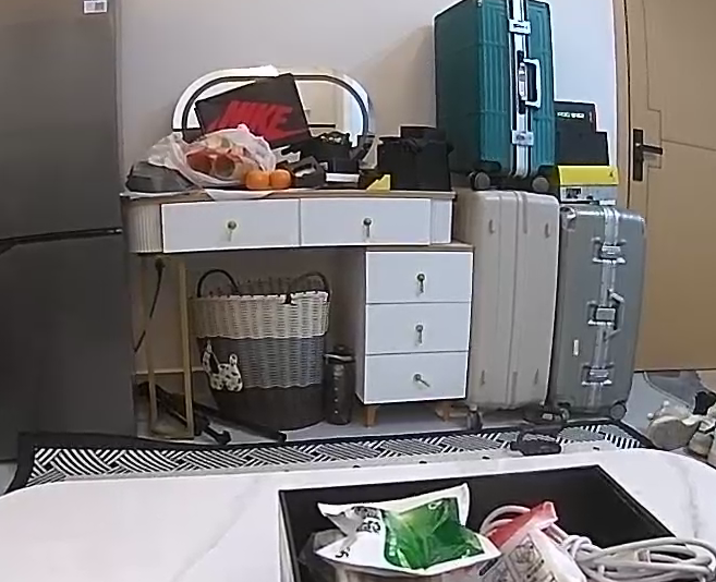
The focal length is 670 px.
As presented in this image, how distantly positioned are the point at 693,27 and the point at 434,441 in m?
2.06

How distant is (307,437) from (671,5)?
2239 mm

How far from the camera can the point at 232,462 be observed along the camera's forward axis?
1.69 m

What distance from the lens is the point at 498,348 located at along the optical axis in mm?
1966

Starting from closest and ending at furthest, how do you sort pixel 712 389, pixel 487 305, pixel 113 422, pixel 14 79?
1. pixel 14 79
2. pixel 113 422
3. pixel 487 305
4. pixel 712 389

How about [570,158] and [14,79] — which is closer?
[14,79]

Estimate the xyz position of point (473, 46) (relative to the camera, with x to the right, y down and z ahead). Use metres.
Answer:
(0.354, -0.736, 1.894)

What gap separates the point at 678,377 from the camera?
2560 mm

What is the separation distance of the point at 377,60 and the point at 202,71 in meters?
0.57

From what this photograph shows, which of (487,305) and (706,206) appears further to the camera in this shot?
(706,206)

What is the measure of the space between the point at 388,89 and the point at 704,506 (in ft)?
6.35

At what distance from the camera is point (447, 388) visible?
196.3 centimetres

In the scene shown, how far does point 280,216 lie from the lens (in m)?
1.75

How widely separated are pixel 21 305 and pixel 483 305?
4.172 ft

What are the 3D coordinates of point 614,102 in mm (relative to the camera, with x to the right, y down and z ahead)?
(986, -748, 2382)

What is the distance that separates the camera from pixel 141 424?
183.7 cm

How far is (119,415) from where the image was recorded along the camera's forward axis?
1716mm

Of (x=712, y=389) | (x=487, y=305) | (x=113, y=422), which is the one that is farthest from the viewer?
(x=712, y=389)

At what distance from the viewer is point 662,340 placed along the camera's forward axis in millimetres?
2626

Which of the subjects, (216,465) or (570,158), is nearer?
(216,465)

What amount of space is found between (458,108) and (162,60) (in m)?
0.92

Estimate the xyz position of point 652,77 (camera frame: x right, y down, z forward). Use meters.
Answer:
(1.176, -0.884, 2.404)

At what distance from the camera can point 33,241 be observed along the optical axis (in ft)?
5.06
